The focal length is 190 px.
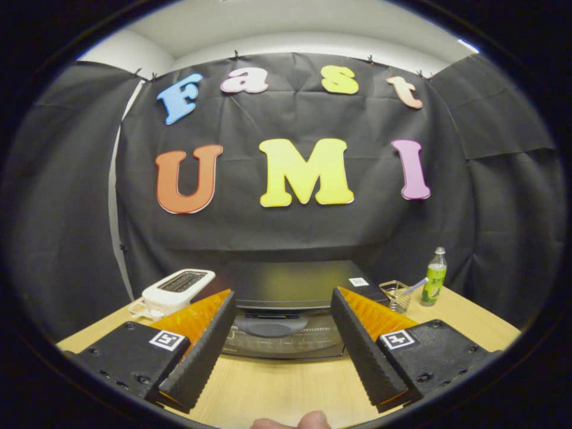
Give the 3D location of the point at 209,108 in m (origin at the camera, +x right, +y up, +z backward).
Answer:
(-0.348, 0.557, -0.693)

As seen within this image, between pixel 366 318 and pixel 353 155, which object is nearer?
pixel 366 318

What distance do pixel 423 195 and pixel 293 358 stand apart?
0.798m

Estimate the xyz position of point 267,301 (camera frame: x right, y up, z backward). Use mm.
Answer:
(-29, -155, -269)

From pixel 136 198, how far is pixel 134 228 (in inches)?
5.92

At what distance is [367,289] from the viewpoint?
0.282 metres

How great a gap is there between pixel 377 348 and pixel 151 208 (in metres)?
0.850

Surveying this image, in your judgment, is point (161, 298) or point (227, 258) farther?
point (227, 258)

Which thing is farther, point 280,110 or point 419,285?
point 280,110

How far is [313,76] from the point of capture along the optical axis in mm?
715

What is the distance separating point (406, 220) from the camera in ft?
2.163

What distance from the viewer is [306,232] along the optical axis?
66.5 cm

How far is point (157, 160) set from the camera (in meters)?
0.665

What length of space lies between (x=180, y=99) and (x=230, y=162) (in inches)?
21.34

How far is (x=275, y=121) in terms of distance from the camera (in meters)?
0.709

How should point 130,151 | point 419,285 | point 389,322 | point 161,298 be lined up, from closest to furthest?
point 389,322, point 161,298, point 419,285, point 130,151

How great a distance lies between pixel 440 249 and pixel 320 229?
0.413 m

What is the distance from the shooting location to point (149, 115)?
65.2 centimetres

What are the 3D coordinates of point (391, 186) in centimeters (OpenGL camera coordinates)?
(41.4, 12.7, -66.7)

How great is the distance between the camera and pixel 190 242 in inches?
25.51

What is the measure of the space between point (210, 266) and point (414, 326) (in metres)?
0.696

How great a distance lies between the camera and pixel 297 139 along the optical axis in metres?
0.709

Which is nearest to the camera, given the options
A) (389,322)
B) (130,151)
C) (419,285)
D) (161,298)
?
(389,322)
